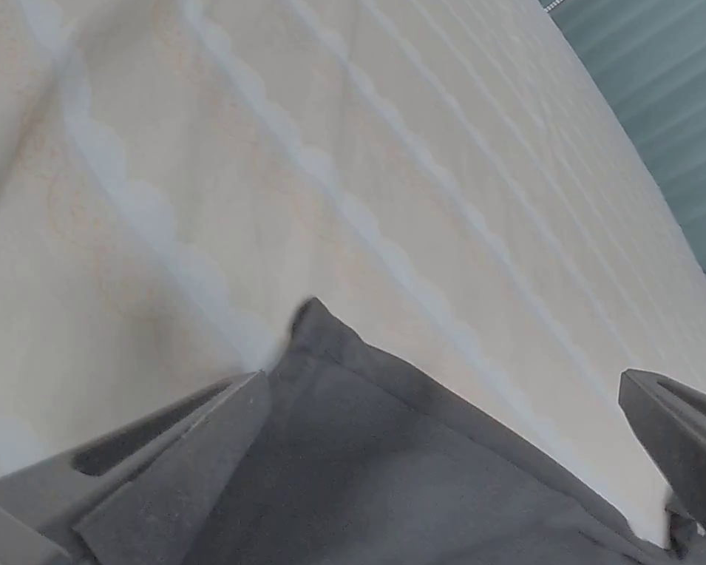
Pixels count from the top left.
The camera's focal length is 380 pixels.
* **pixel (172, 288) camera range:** 13 centimeters
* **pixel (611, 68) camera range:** 94 centimeters
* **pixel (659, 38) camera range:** 79 centimeters
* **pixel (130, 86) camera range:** 13 centimeters
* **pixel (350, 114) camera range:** 20 centimeters
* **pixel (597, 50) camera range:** 93 centimeters
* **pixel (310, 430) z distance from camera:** 14 centimeters
